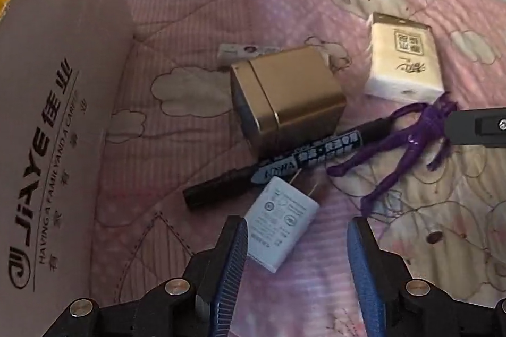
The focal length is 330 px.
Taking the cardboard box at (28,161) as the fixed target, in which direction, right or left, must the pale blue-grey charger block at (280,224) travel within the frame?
left
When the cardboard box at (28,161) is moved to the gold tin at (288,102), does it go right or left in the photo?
right
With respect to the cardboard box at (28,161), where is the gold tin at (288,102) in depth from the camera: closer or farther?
farther
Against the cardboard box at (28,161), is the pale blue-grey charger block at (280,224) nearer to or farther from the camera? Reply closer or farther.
farther
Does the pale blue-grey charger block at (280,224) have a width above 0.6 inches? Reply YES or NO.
YES
